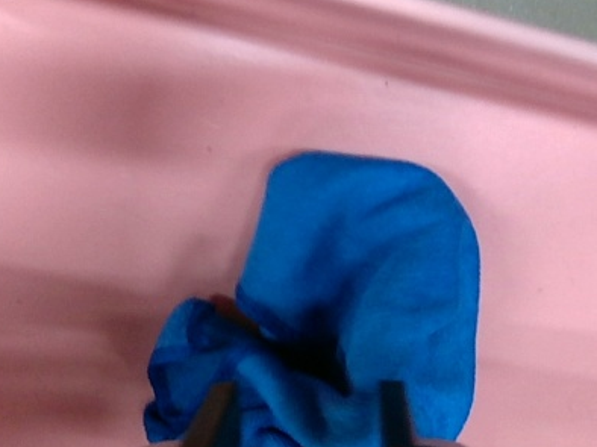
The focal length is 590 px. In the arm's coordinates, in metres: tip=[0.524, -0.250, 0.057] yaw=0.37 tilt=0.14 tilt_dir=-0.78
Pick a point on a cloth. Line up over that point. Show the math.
Cloth: pixel (358, 291)
Where the gripper would land: (306, 350)
Gap right in the picture ≈ 0.019 m
Gap up in the picture ≈ 0.018 m
Picture right, in the arm's axes = (cos(yaw), sin(yaw)) = (cos(0.37), sin(0.37)) = (0.932, 0.362)
Picture up, in the arm's axes = (-sin(yaw), cos(yaw)) = (-0.362, 0.932)
Move = gap right × picture right + gap up × picture up = 0.019 × (0.932, 0.362) + 0.018 × (-0.362, 0.932) = (0.011, 0.024) m
Target = tip + move = (0.524, -0.250) + (0.011, 0.024) = (0.535, -0.226) m
Distance to move = √(0.011² + 0.024²) = 0.026 m
Lined up before moving (within 0.02 m)? 0.026 ≥ 0.02, so no
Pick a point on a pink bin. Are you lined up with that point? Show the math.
Pink bin: pixel (88, 84)
Where the gripper would land: (306, 350)
Gap right in the picture ≈ -0.069 m
Gap up in the picture ≈ 0.089 m
Picture right, in the arm's axes = (cos(yaw), sin(yaw)) = (cos(0.37), sin(0.37)) = (0.932, 0.362)
Picture up, in the arm's axes = (-sin(yaw), cos(yaw)) = (-0.362, 0.932)
Move = gap right × picture right + gap up × picture up = -0.069 × (0.932, 0.362) + 0.089 × (-0.362, 0.932) = (-0.097, 0.058) m
Target = tip + move = (0.524, -0.250) + (-0.097, 0.058) = (0.427, -0.192) m
Distance to move = √((-0.097)² + 0.058²) = 0.113 m
Lined up (within 0.02 m)? 0.113 ≥ 0.02, so no
